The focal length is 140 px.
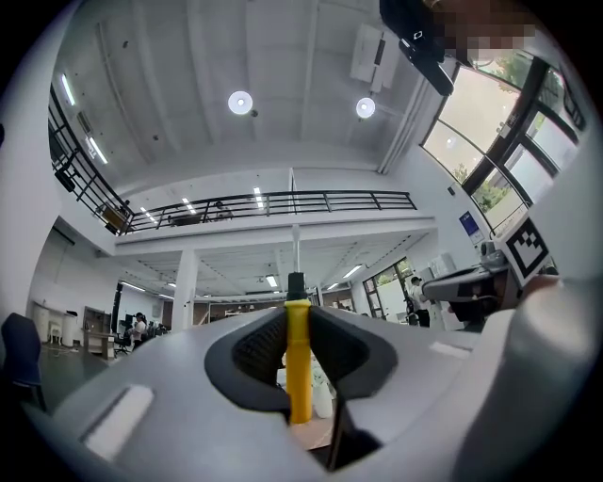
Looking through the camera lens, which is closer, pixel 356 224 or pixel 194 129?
pixel 356 224

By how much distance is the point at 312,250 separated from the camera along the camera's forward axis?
3393 mm

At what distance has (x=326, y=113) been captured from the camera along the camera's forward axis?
3632 mm

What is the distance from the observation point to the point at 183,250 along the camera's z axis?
6.717 ft

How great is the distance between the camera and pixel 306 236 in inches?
93.20

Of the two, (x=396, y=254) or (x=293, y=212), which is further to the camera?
(x=396, y=254)

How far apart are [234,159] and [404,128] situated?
5074 mm

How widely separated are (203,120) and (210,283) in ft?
18.610

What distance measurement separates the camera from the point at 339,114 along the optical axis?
3.647 m

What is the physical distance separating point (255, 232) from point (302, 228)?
806mm

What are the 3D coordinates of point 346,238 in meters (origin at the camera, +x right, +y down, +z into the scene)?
(0.876, 0.012, 2.535)

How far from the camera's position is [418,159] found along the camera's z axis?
305.8 centimetres

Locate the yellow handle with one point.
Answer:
[299,362]

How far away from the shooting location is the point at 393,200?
3.577 m

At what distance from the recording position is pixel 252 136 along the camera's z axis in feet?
13.546

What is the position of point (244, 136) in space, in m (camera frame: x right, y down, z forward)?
(-1.862, -3.484, 4.096)

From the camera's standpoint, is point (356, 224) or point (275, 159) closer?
point (356, 224)

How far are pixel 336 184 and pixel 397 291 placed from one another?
460.0cm
